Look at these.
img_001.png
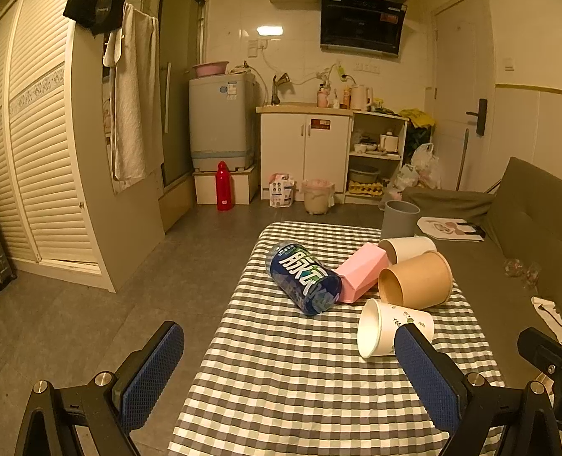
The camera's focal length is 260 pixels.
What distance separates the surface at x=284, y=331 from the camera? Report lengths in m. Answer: Estimated at 0.32 metres.
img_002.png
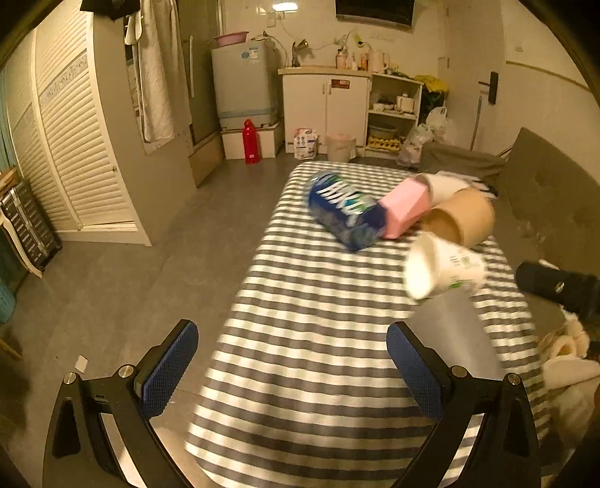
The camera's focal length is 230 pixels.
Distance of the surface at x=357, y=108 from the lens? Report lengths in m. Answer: 1.58 metres from the camera.
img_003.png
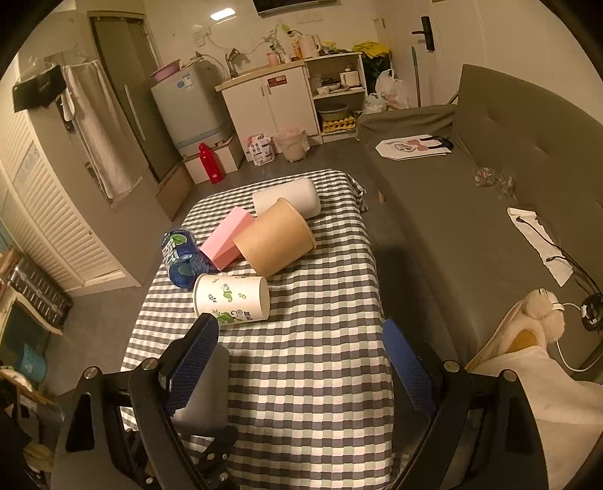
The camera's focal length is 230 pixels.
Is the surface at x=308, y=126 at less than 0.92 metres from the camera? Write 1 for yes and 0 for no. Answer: 0
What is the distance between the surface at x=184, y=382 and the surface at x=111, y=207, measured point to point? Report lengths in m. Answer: I'd say 1.45 metres.
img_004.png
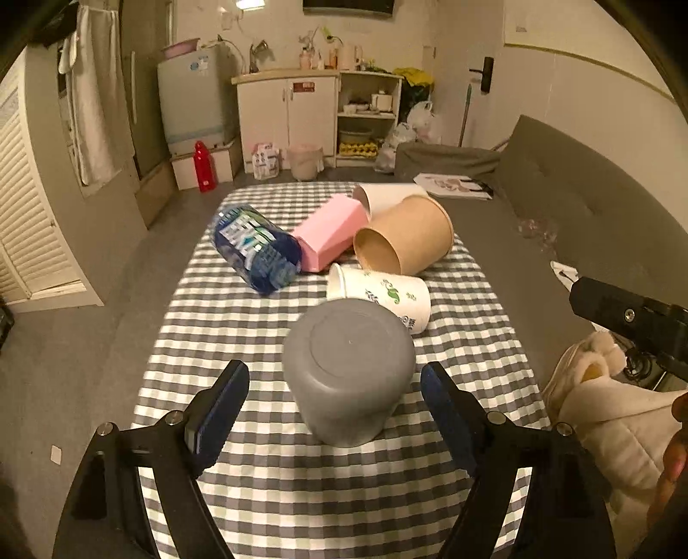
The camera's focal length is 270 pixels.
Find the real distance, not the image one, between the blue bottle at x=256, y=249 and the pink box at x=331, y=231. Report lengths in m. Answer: I get 0.09 metres.
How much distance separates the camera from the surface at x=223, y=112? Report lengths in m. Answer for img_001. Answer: I'd say 1.81 metres.
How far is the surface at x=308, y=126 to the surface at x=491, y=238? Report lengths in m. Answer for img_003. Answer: Estimated: 1.73 metres.
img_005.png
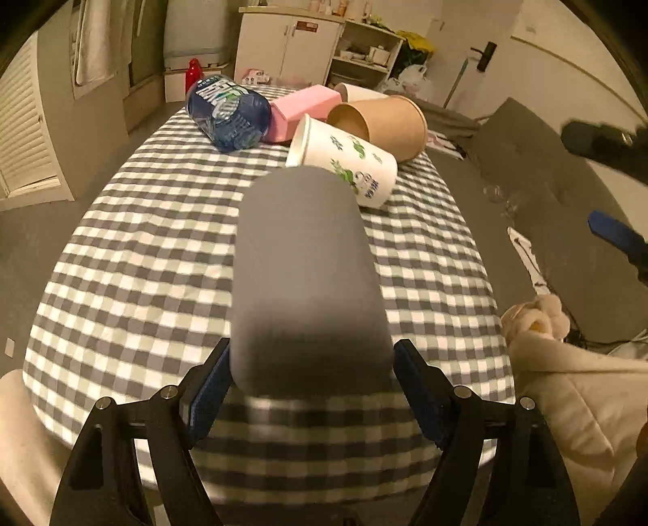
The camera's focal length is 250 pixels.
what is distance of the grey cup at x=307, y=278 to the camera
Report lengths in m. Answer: Somewhere near 0.09 metres.
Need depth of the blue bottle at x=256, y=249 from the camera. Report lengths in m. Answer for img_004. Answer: It's about 0.24 metres away.
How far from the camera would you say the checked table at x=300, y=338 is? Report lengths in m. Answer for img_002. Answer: Approximately 0.21 metres.
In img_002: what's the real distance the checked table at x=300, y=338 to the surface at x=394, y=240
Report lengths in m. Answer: Roughly 0.19 metres.
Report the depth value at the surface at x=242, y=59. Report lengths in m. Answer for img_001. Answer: Around 2.06 metres.
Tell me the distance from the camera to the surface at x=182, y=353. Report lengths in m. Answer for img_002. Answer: Depth: 0.09 metres.
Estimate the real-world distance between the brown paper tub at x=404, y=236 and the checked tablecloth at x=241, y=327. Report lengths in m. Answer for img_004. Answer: 0.19 metres or so.
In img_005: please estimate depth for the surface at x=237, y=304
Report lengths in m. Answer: The depth is 0.10 metres.
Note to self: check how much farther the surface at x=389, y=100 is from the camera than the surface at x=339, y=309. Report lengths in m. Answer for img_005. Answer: Around 0.13 metres deeper.
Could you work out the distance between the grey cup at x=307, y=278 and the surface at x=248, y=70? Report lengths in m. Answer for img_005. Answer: That's roughly 2.02 metres.
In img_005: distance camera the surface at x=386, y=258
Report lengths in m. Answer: It's about 0.19 metres away.
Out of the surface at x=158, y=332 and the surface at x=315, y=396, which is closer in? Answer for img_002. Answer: The surface at x=315, y=396 is closest.
